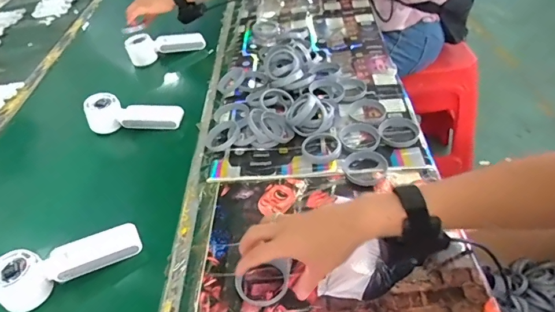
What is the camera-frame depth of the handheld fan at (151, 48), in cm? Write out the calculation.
Edges: (128, 55), (201, 33)
Actual size across the view ≈ 16.8 cm
Apparent size = √((201 − 128)² + (55 − 33)²) = 76 px
Focal length ≈ 420 px
Distance = focal length × actual size / apparent size = 420 × 16.8 / 76 = 92.8 cm
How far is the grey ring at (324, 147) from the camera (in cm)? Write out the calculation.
Edges: (301, 148), (341, 148)
Actual size across the view ≈ 6.0 cm
Apparent size = 341 − 301 = 40 px
Distance = focal length × actual size / apparent size = 420 × 6.0 / 40 = 63.0 cm
